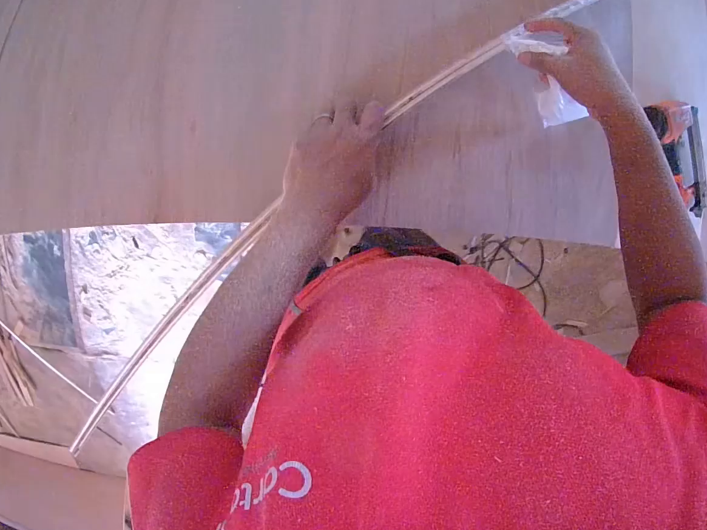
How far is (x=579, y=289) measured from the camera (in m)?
1.611

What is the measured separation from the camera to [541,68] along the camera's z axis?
34.1 cm

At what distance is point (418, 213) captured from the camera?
17.98 inches

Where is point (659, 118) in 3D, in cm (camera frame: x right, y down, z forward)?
(44.5, -23.9, 39.0)

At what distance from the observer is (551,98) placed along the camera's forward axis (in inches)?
13.93

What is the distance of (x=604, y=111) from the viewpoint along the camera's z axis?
0.966 ft

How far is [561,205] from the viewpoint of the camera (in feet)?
1.547

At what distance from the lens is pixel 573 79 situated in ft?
1.032

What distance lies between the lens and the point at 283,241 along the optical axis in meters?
0.338

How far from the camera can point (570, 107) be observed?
0.344 meters
